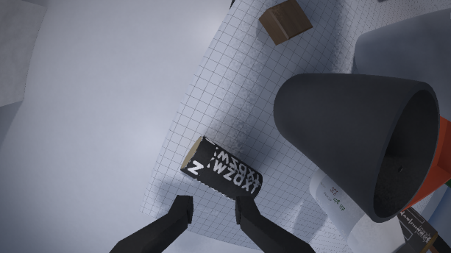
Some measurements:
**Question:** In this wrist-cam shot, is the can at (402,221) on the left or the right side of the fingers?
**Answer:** Easy: right.

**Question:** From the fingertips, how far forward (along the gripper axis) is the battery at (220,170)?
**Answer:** Roughly 2.7 cm ahead of the tips.

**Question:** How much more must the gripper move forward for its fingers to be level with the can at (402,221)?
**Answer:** It's 1.1 cm.

